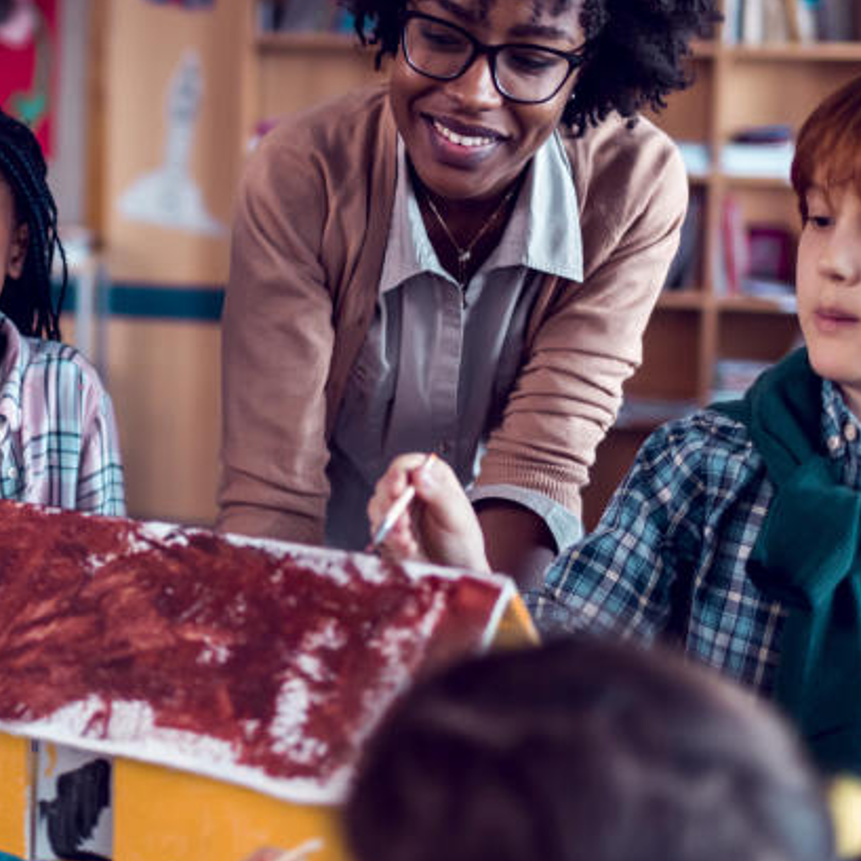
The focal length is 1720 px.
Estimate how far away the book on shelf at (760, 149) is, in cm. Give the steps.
Endpoints: (718, 151), (794, 151)
Actual span ~ 23.7 cm
Span in pixels = 794 - 718 = 76 px
Depth = focal length * actual span / span in pixels = 1720 * 23.7 / 76 = 536.4 cm
